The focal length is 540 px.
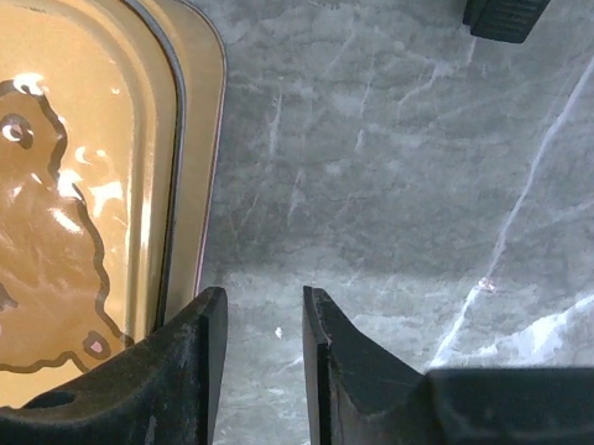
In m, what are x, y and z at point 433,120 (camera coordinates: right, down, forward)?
(0.038, -0.029, 0.153)

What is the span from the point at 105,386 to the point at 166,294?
38mm

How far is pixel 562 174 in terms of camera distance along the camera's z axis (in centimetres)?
15.6

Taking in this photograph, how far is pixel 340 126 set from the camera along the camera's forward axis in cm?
15.4

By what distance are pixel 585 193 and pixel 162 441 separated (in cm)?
13.6

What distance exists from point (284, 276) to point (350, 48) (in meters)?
0.071

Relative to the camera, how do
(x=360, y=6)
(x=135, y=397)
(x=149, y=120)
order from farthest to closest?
(x=360, y=6) > (x=149, y=120) > (x=135, y=397)

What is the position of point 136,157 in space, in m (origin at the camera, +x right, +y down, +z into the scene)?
(-0.028, -0.011, 0.094)

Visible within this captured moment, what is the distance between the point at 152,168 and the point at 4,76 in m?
0.030

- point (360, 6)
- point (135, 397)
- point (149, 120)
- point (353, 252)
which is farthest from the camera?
point (353, 252)

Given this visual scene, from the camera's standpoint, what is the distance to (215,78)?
0.459 feet

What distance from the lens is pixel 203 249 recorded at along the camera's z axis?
16.1 centimetres

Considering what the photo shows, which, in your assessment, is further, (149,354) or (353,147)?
(353,147)

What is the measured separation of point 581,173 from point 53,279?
142 millimetres

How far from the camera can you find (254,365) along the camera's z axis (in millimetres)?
181

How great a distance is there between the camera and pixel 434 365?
178mm

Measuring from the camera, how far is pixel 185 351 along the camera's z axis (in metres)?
0.101

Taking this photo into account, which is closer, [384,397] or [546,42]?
[384,397]

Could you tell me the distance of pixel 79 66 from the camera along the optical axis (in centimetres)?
9.0

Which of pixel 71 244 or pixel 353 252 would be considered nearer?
pixel 71 244

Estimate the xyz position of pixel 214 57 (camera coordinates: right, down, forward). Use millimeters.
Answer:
(-22, -43, 141)

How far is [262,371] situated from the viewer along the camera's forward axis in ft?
0.597

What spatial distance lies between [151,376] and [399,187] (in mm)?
99
